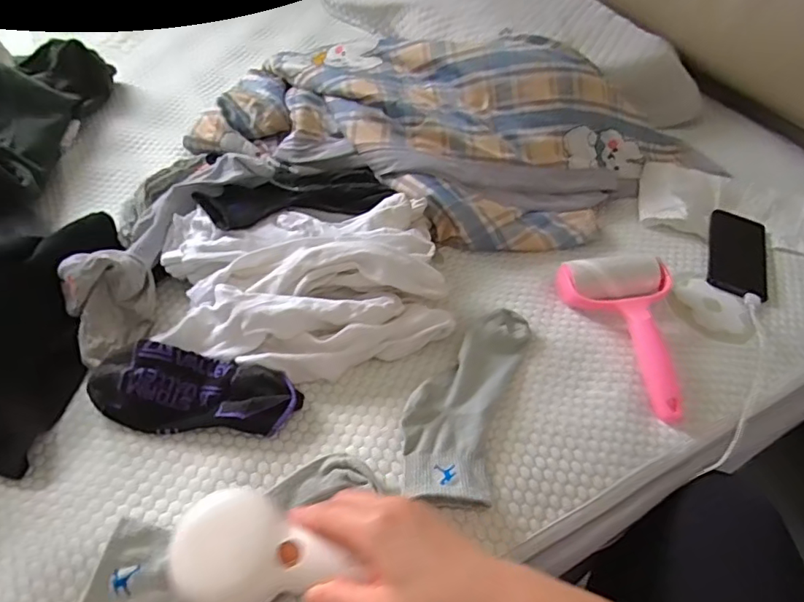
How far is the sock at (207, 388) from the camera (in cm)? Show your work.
Opposite edges: (90, 372), (288, 419)
Actual size across the line of sight ≈ 18.3 cm
Size in pixels = sqrt((288 - 90)^2 + (419 - 372)^2) = 204 px
Focal length ≈ 530 px
Depth = focal length * actual size / size in pixels = 530 * 18.3 / 204 = 47.5 cm
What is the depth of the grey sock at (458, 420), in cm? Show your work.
Opposite edges: (496, 310), (448, 504)
Actual size across the line of sight ≈ 19.0 cm
Size in pixels = sqrt((496 - 448)^2 + (504 - 310)^2) = 200 px
Depth = focal length * actual size / size in pixels = 530 * 19.0 / 200 = 50.4 cm
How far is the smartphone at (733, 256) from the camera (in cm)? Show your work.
Opposite edges: (737, 215), (737, 296)
Actual size across the line of sight ≈ 10.4 cm
Size in pixels = 296 - 215 = 81 px
Depth = focal length * actual size / size in pixels = 530 * 10.4 / 81 = 68.0 cm
